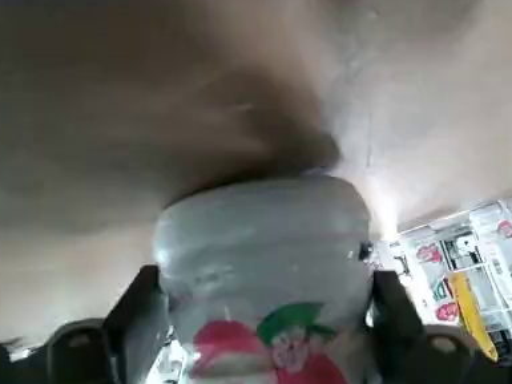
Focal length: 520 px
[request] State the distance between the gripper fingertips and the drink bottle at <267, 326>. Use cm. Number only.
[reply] 4.7
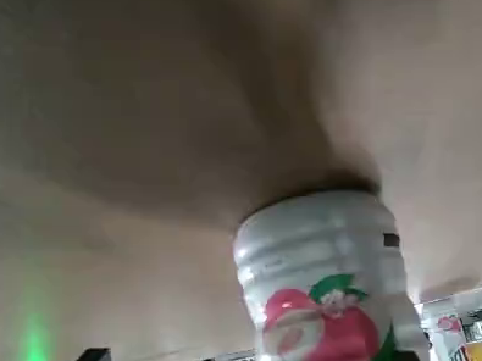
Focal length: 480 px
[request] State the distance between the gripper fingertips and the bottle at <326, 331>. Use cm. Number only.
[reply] 2.6
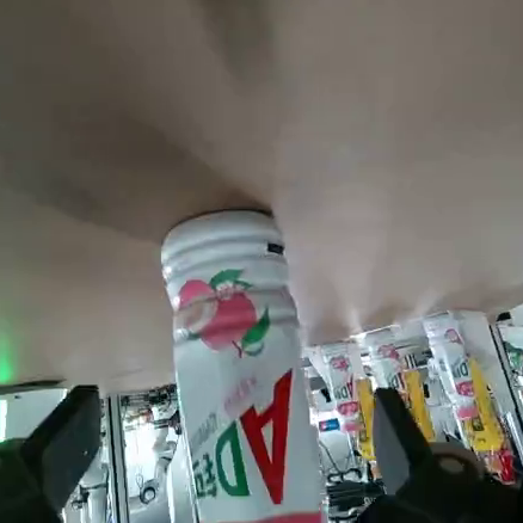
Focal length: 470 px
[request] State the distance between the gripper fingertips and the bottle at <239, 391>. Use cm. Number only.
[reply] 4.3
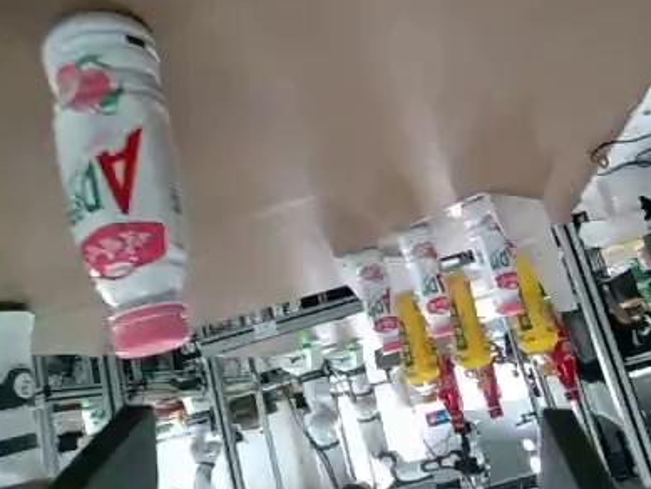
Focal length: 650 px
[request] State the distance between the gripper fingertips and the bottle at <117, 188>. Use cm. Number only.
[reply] 24.9
